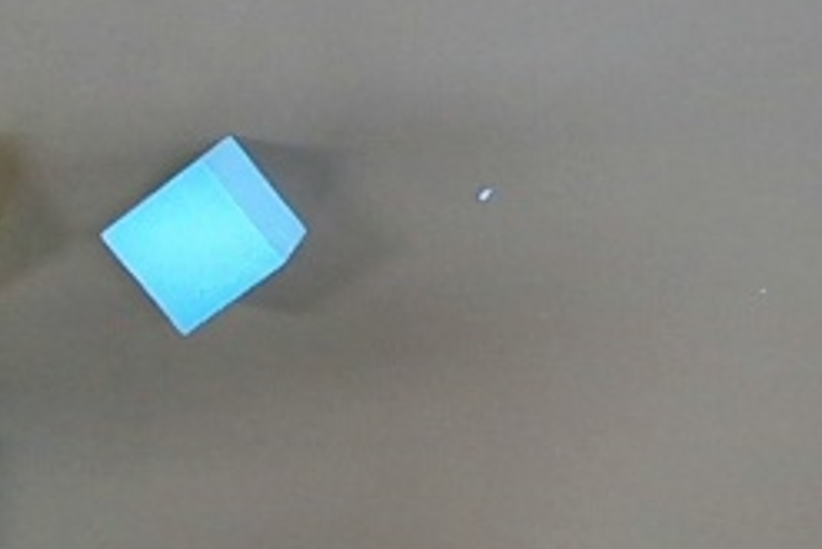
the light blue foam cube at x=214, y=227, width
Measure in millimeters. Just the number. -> 72
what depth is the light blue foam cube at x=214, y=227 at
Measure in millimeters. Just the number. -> 577
